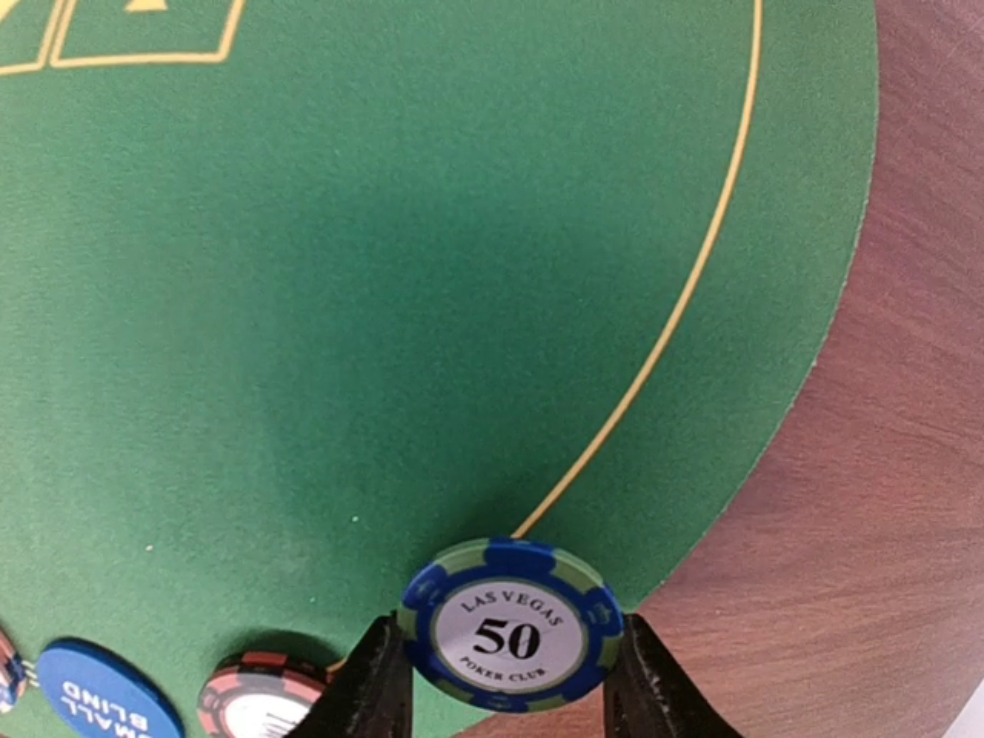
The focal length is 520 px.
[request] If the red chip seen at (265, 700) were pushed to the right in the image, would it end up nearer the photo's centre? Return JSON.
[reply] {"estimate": "yes"}
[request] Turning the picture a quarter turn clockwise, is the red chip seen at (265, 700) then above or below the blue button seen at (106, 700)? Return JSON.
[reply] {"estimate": "below"}
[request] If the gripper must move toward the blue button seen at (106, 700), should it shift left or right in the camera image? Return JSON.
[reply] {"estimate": "left"}
